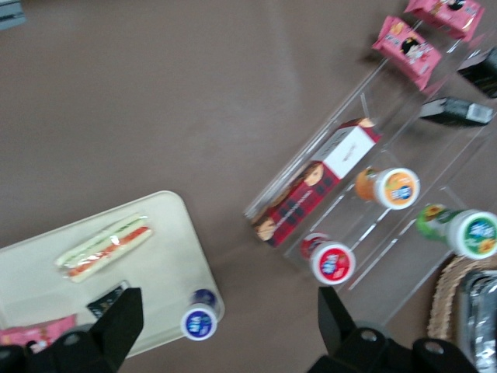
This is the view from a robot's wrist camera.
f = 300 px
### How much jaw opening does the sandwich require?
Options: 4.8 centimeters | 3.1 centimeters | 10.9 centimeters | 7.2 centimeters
4.8 centimeters

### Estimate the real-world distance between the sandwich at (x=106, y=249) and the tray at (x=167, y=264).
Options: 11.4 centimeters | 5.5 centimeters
11.4 centimeters

